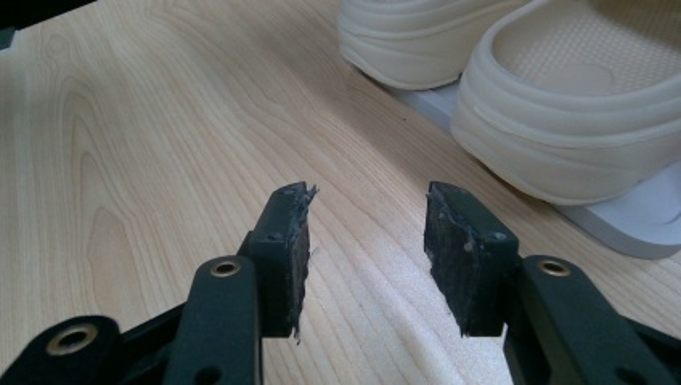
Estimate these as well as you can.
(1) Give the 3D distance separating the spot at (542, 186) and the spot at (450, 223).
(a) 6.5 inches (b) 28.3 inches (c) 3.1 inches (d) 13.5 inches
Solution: (c)
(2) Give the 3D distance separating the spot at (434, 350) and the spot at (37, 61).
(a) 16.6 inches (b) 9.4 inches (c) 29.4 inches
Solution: (a)
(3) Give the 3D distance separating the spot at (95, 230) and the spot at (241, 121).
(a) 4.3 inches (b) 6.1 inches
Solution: (a)
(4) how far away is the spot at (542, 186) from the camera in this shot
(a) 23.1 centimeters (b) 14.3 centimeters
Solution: (b)
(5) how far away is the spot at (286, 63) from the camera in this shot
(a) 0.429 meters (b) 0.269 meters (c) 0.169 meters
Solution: (b)
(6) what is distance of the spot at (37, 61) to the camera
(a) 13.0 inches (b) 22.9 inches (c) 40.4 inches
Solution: (a)
